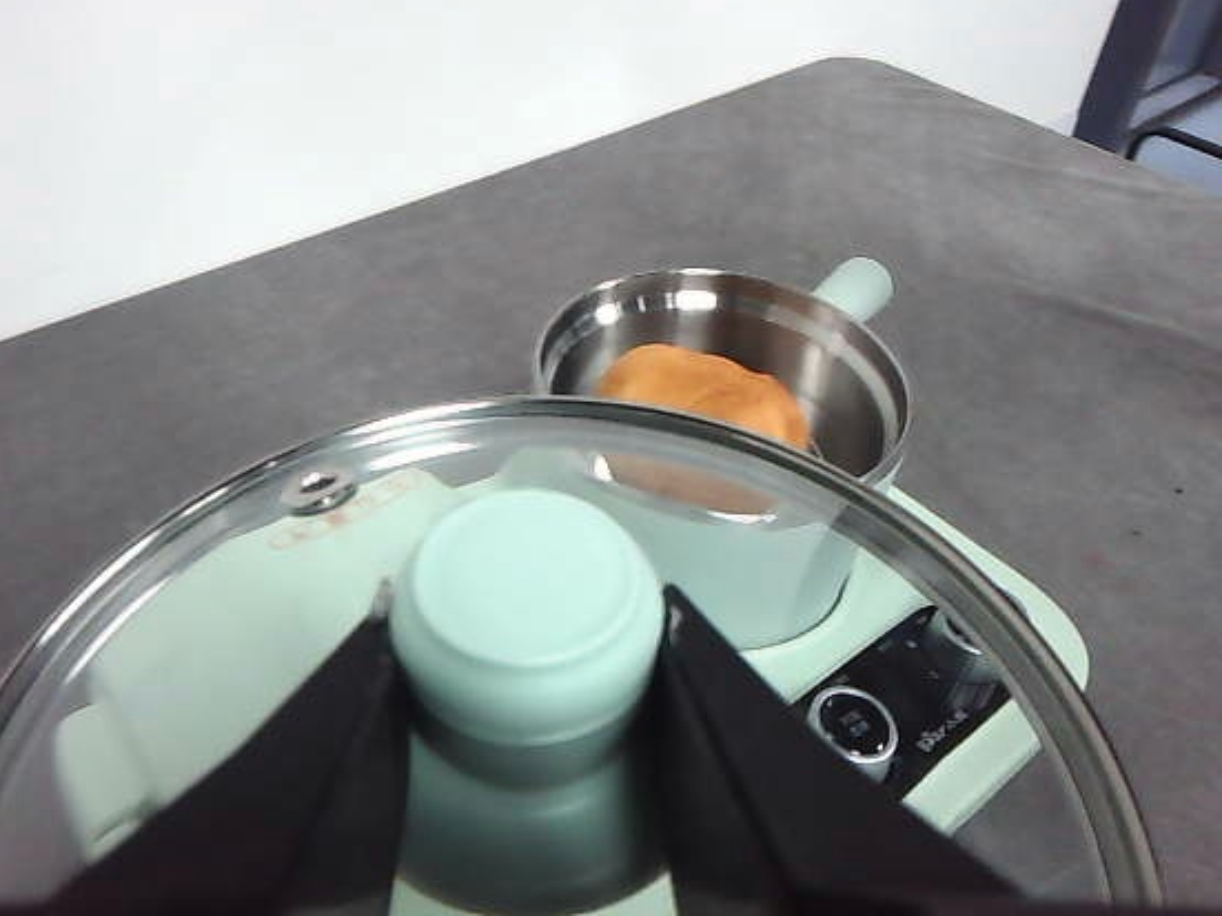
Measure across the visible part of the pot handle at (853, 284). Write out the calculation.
Real size ≈ 3.1 cm
Edge pixels: (836, 267), (879, 310)
Size in the image = √((879 − 836)² + (310 − 267)²) = 61 px
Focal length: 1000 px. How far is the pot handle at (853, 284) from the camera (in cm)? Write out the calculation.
Depth = focal length × real size ÷ size in the image = 1000 × 3.1 ÷ 61 = 50.8 cm
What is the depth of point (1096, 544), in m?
0.547
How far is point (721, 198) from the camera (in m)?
0.822
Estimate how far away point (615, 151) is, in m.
0.880
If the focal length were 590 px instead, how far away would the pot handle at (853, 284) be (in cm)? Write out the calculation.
Depth = focal length × real size ÷ size in the image = 590 × 3.1 ÷ 61 = 30.0 cm
